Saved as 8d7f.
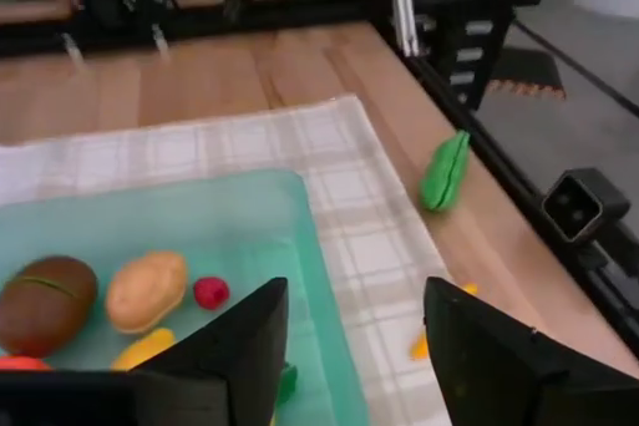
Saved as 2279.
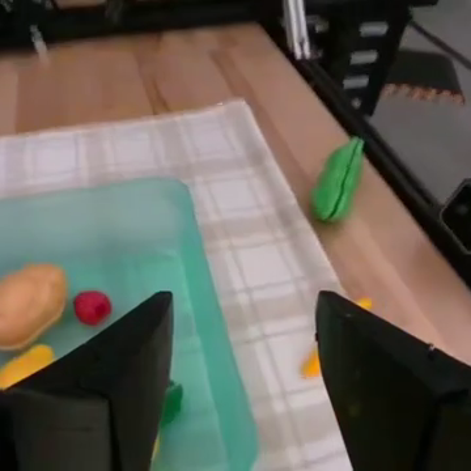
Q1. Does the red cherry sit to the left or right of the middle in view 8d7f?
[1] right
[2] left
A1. 2

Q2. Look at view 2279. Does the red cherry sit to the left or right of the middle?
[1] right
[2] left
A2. 2

